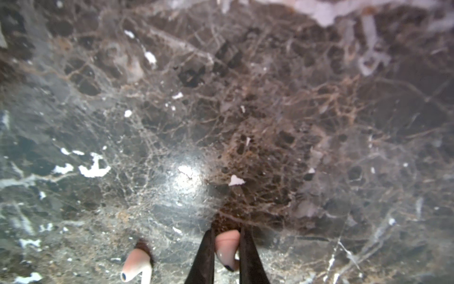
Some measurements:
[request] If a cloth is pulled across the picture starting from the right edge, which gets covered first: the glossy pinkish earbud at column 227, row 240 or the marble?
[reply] The glossy pinkish earbud
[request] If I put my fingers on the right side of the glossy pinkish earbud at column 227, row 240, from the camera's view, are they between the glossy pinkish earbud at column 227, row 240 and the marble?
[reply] No
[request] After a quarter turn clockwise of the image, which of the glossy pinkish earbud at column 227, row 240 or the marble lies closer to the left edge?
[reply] The glossy pinkish earbud
